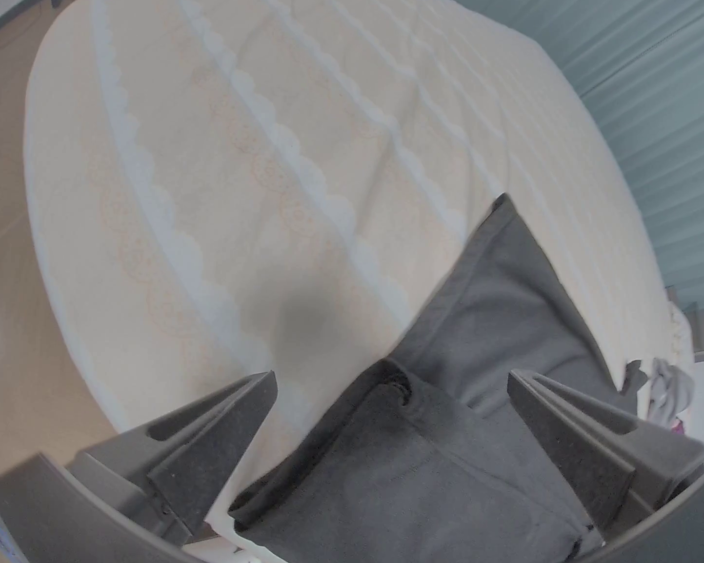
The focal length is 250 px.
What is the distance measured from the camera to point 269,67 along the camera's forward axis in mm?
140

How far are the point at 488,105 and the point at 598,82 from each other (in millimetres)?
1313

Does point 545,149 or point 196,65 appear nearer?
point 196,65

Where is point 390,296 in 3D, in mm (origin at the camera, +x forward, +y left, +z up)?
(145, -22, -9)

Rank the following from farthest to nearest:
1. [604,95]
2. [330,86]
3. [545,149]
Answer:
[604,95], [545,149], [330,86]

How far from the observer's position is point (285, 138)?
0.446ft

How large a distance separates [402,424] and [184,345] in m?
0.115

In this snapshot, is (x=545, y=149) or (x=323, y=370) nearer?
(x=323, y=370)

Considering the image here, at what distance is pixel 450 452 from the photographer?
0.133 m

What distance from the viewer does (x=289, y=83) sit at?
0.143 metres

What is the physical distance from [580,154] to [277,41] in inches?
23.21

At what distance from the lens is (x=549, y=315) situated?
188mm

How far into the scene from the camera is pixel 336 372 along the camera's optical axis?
12.7 centimetres

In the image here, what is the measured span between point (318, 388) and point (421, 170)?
15.7 centimetres

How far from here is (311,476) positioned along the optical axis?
0.109 metres

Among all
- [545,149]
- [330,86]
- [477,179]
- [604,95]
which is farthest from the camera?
[604,95]

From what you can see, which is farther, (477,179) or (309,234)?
(477,179)

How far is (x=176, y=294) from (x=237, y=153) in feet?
0.259

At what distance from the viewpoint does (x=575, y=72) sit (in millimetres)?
682

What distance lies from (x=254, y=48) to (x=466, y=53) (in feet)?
1.015

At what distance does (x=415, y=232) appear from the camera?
0.517 ft

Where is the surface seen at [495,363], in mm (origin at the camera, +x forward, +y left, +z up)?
(157, -99, -60)

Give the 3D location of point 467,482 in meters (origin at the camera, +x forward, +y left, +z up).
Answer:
(0.132, -0.069, -0.136)
